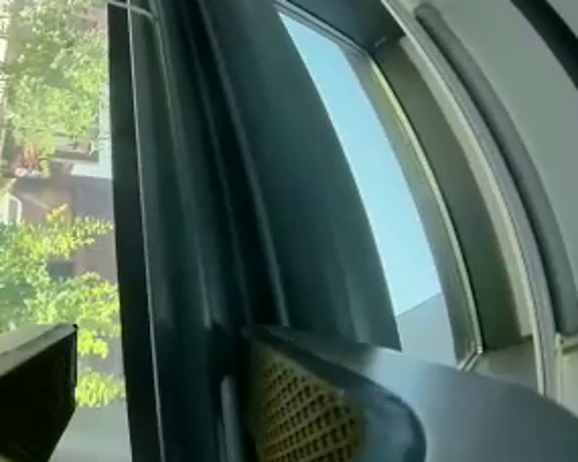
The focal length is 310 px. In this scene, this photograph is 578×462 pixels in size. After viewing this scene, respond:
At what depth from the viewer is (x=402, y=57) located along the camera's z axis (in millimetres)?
763

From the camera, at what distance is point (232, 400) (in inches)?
3.98

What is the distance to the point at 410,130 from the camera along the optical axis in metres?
0.767

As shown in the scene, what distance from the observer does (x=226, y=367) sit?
10.3 centimetres

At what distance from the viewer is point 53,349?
65mm

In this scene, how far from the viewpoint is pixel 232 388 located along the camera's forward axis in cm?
10.2

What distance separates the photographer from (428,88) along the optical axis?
73.9cm
